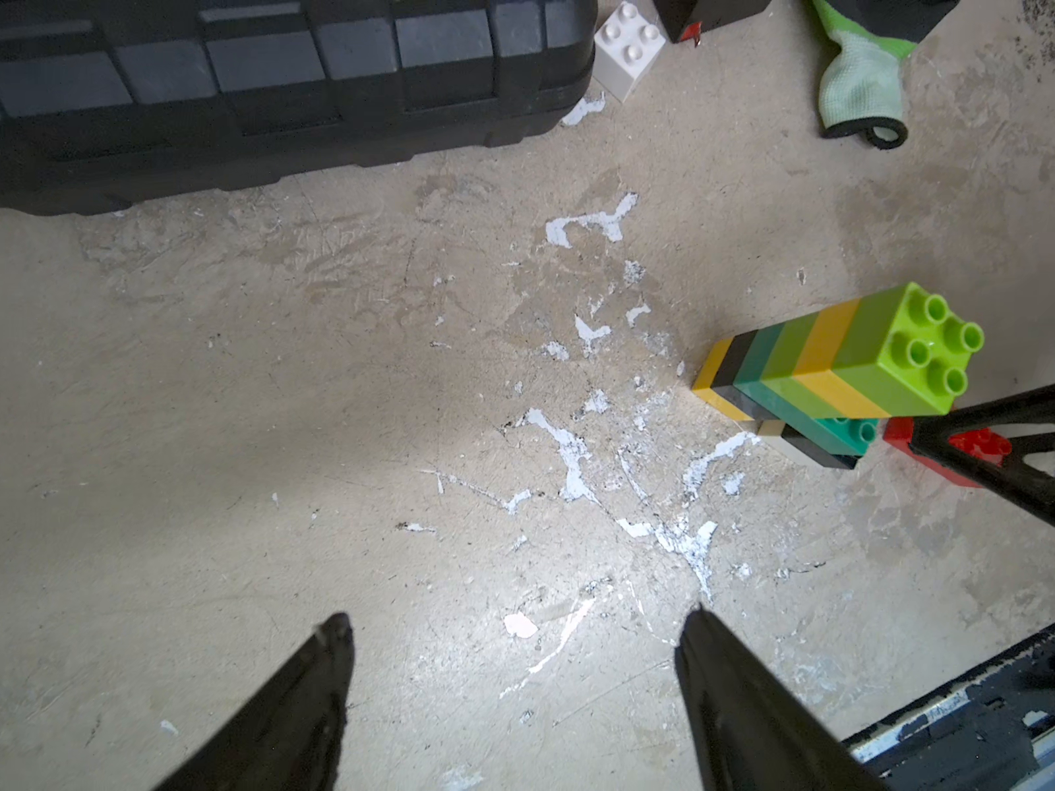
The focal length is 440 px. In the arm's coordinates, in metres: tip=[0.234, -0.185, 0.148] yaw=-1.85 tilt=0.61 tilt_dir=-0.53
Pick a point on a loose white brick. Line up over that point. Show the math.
Loose white brick: pixel (630, 48)
Spot straight below the gripper: (481, 525)
Offset right in the picture ≈ 0.078 m
Offset up in the picture ≈ 0.242 m
Picture right, in the arm's axes = (cos(yaw), sin(yaw)) = (cos(-1.85), sin(-1.85)) = (-0.276, -0.961)
Picture up, in the arm's axes = (-sin(yaw), cos(yaw)) = (0.961, -0.276)
Move = offset right × picture right + offset up × picture up = 0.078 × (-0.276, -0.961) + 0.242 × (0.961, -0.276) = (0.211, -0.142) m
New position = tip + move = (0.234, -0.185) + (0.211, -0.142) = (0.445, -0.327) m
Distance to move = √(0.211² + (-0.142)²) = 0.254 m
Lined up to begin with (within 0.02 m)? 0.254 ≥ 0.02, so no
